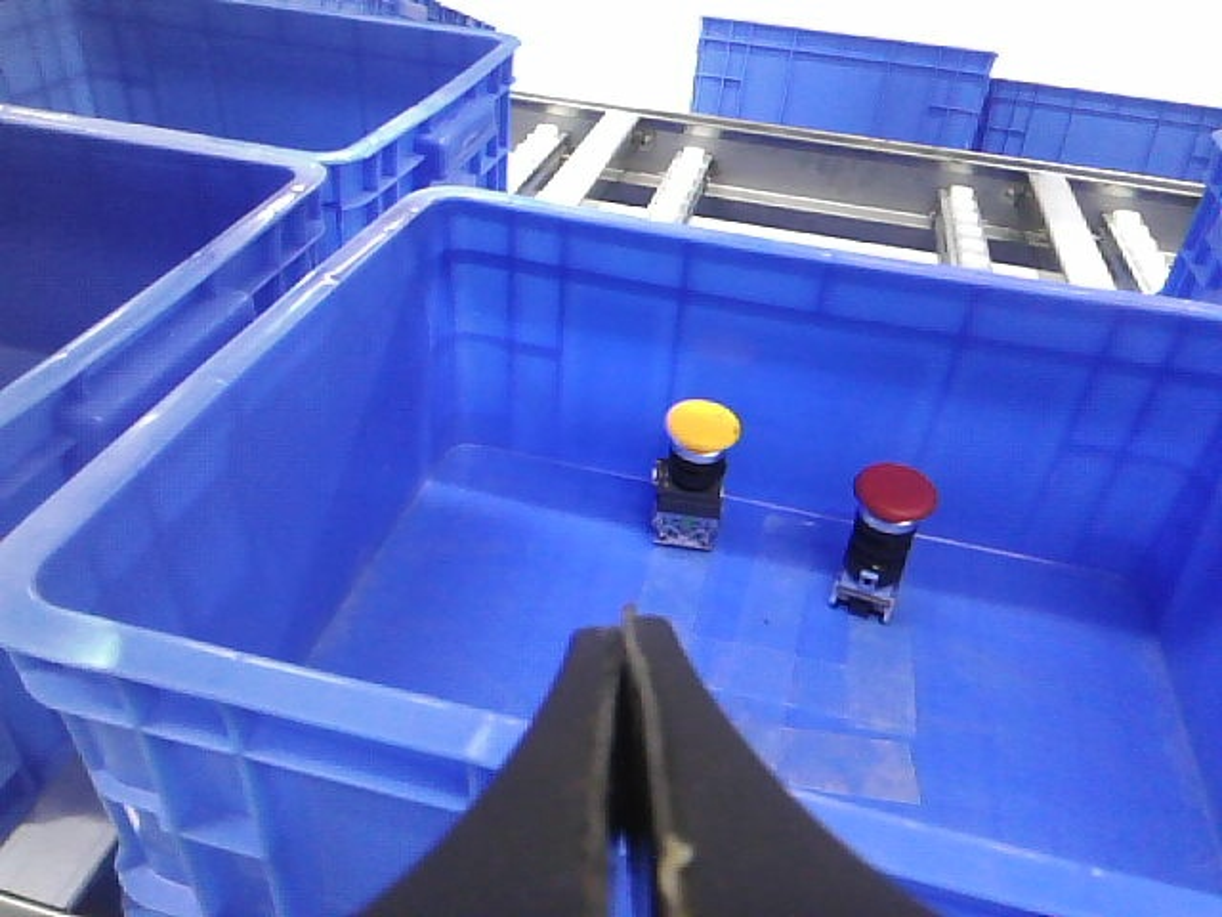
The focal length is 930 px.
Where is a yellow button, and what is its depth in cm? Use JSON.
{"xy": [701, 425], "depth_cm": 45.5}
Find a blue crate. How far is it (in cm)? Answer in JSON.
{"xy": [898, 90], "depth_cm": 111.3}
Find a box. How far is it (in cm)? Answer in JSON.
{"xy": [193, 67], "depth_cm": 78.7}
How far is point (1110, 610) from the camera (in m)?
0.470
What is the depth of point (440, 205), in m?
0.459
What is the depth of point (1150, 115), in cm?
124.0
